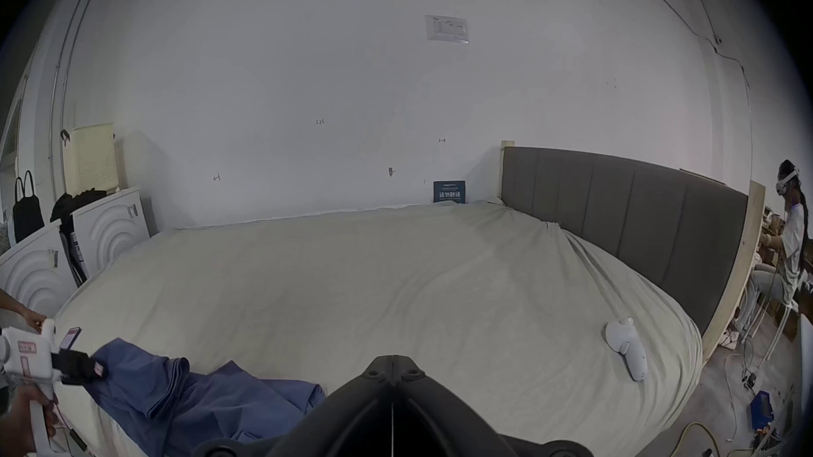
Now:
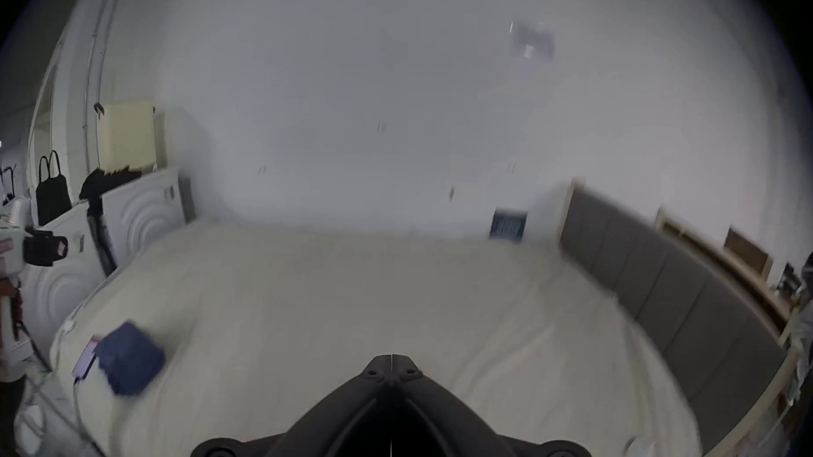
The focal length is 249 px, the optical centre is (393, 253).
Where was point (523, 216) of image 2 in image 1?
[461, 184]
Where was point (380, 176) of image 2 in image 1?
[323, 165]
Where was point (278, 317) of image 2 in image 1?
[235, 280]
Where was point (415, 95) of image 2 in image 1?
[346, 89]
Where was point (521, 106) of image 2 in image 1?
[442, 85]
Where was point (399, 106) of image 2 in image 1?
[333, 100]
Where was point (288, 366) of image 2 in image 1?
[242, 310]
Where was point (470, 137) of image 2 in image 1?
[400, 118]
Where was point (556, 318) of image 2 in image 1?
[497, 248]
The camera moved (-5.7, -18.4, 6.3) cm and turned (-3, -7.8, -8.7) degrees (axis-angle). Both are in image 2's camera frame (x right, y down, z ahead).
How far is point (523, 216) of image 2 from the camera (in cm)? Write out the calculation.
Same point in image 1: (461, 184)
Lens distortion: too large to triangulate
Depth ≈ 113.0 cm
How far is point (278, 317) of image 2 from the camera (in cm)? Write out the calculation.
Same point in image 1: (235, 280)
Lens distortion: too large to triangulate
Depth ≈ 58.7 cm
